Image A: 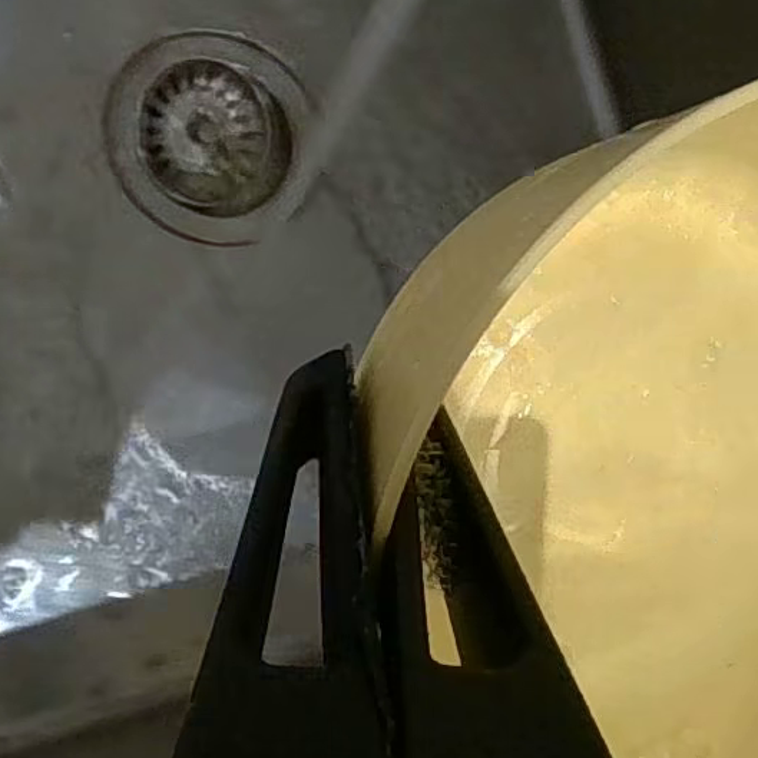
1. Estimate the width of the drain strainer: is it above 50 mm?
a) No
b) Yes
b
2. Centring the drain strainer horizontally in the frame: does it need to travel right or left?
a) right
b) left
a
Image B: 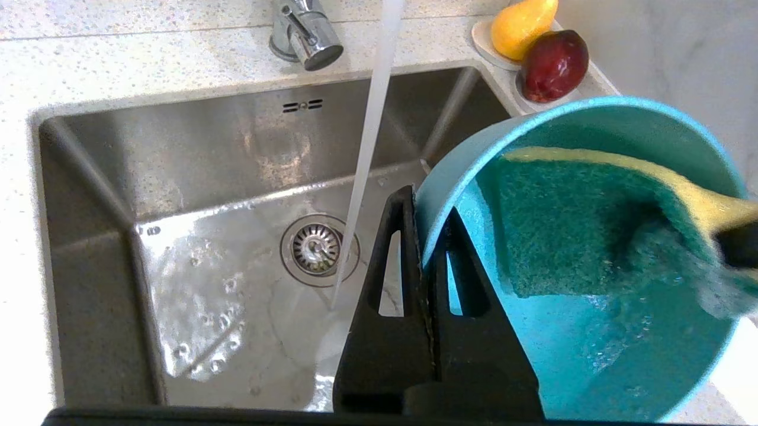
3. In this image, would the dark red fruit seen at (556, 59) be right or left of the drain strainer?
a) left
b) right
b
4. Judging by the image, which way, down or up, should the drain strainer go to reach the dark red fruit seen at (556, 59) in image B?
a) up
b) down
a
